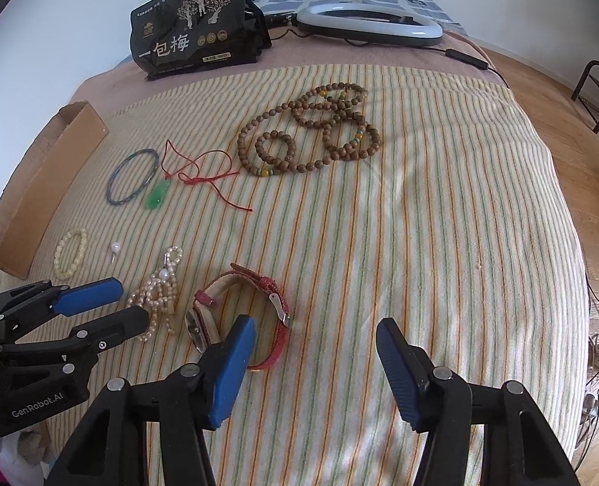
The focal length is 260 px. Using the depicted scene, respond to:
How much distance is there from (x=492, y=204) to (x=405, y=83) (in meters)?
0.166

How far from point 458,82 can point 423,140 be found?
142 millimetres

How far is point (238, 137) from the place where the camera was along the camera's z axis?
21.5 centimetres

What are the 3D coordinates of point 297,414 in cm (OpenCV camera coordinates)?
(-0.2, 9.6, 12.5)

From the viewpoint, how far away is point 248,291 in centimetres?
16.2

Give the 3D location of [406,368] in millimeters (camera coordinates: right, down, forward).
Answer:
(35, 41, 74)

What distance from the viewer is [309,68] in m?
0.266

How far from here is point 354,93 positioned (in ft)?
0.755

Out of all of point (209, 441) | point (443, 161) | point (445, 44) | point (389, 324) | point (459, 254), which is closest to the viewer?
point (389, 324)

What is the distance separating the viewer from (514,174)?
0.170 m

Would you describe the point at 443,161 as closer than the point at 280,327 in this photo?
No

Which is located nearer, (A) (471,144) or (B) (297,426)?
(B) (297,426)

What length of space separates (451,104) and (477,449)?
0.985ft

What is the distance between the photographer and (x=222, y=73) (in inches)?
11.94

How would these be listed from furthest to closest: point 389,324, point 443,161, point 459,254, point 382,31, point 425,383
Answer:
point 382,31 → point 443,161 → point 459,254 → point 389,324 → point 425,383

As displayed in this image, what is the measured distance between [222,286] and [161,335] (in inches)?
2.40

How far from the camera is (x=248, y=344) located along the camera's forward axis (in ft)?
0.336

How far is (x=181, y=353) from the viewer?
0.148m

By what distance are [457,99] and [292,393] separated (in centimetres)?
30.7

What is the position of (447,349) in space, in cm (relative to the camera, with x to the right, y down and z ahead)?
(8.5, 6.2, 12.7)

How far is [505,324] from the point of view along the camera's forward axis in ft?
0.411

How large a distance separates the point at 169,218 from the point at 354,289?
0.152 m

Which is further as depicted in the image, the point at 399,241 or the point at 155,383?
the point at 399,241
